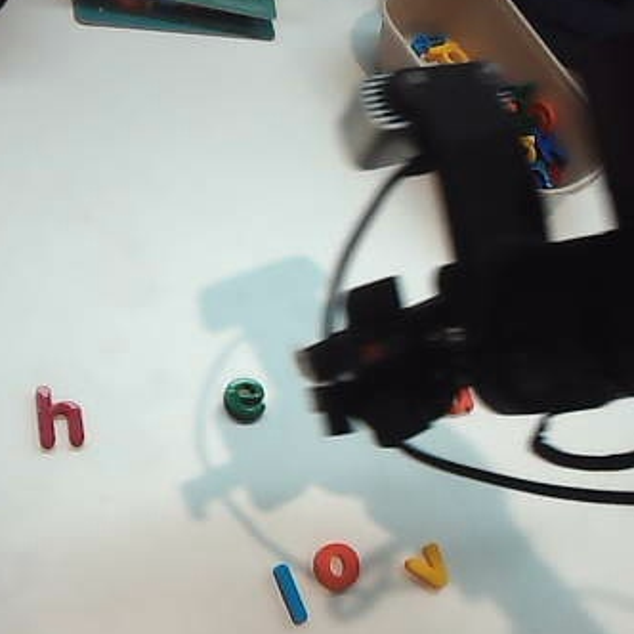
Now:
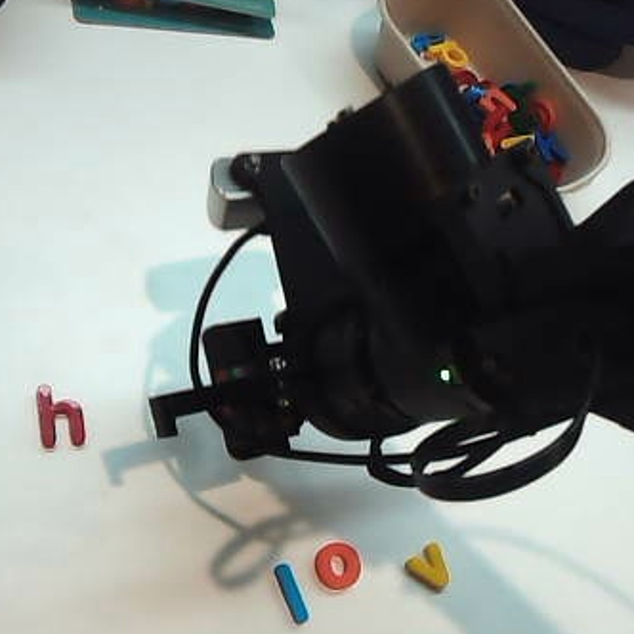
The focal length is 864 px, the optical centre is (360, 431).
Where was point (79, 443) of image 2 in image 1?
[78, 444]
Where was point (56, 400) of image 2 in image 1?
[55, 401]
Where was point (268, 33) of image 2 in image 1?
[268, 34]
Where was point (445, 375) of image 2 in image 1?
moved
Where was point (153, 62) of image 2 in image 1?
[153, 63]
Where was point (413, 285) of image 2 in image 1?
moved
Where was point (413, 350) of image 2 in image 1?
moved
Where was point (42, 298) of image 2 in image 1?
[42, 300]
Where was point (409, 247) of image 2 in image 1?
moved
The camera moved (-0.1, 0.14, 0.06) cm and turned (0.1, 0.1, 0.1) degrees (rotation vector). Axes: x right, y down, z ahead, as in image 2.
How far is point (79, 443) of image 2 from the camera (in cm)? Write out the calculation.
Same point in image 1: (78, 444)
Lens distortion: small
Without the rotation = (78, 444) rotated by (-0.1, -0.1, -0.1) degrees = (76, 446)
Disparity in x = 76 − 79 = -3 px, too small to triangulate
Estimated depth ≈ 43.5 cm
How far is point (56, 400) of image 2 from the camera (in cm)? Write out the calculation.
Same point in image 1: (55, 401)
Lens distortion: small
Without the rotation = (55, 401) rotated by (-0.1, -0.1, -0.1) degrees = (53, 403)
Disparity in x = 53 − 56 = -3 px, too small to triangulate
Estimated depth ≈ 44.1 cm
